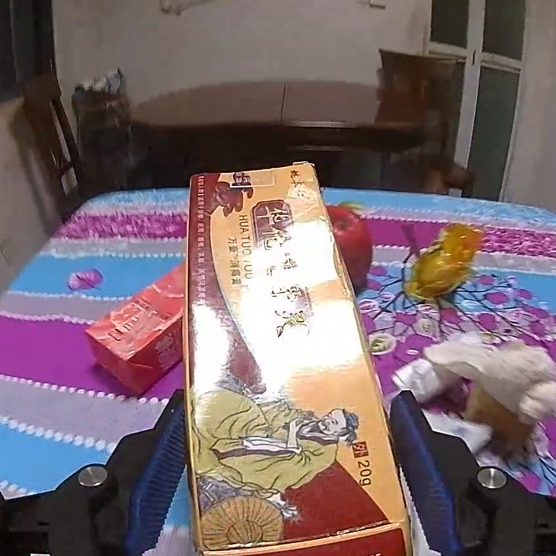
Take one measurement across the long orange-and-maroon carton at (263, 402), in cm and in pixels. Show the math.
Physical size ≈ 5.1 cm
Opposite edges: (187, 417), (377, 380)
Size in pixels = √((377 - 187)² + (417 - 380)²) = 194 px
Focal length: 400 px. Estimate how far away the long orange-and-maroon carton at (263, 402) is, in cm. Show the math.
Depth = focal length × physical size / size in pixels = 400 × 5.1 / 194 = 10.5 cm
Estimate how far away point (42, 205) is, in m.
1.55
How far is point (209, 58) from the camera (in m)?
1.80
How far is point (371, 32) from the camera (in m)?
1.72
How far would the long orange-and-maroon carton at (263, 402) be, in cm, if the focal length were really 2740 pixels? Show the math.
Depth = focal length × physical size / size in pixels = 2740 × 5.1 / 194 = 72.0 cm
